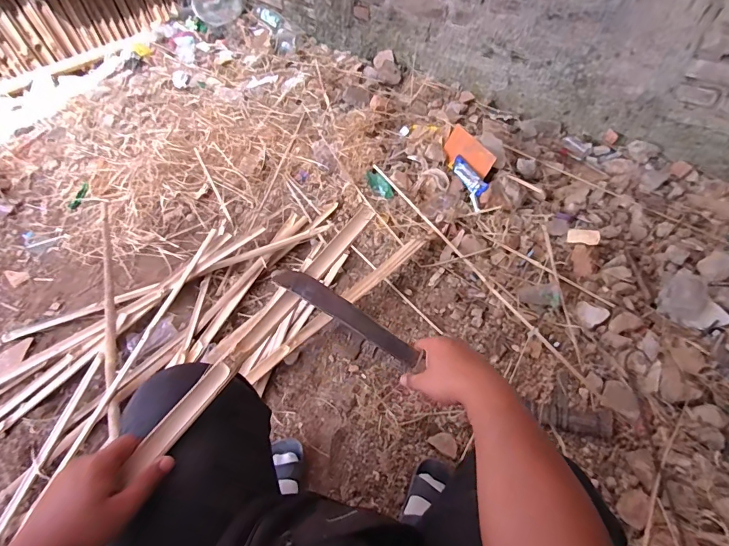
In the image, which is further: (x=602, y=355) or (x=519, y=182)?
(x=519, y=182)

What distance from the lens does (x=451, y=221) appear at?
3.790ft

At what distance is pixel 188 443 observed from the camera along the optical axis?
0.458 m

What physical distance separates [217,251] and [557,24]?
1215 millimetres

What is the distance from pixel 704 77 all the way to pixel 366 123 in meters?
0.968

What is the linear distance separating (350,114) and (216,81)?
1.936 ft

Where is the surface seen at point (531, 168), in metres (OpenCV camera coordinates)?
(0.509, -0.315, 1.245)

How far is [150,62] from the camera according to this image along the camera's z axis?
5.761ft

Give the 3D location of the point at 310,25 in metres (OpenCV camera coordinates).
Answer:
(-0.227, -1.049, 1.781)

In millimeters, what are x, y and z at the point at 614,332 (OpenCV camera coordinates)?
(601, 143, 965)

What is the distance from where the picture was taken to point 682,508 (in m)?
0.731

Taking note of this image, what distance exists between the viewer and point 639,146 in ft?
4.220

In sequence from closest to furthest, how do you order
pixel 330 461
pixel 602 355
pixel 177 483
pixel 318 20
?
pixel 177 483 → pixel 330 461 → pixel 602 355 → pixel 318 20

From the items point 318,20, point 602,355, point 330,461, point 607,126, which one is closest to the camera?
point 330,461

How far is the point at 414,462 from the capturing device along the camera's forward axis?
83.4 centimetres

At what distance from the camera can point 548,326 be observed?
1013 millimetres

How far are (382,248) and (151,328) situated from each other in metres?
0.624

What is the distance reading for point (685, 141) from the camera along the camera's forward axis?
48.89 inches

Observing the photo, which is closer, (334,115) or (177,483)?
(177,483)

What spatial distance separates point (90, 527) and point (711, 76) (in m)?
1.629

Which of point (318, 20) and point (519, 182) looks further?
point (318, 20)

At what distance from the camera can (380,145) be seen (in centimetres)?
133.0

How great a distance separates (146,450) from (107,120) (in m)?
1.522
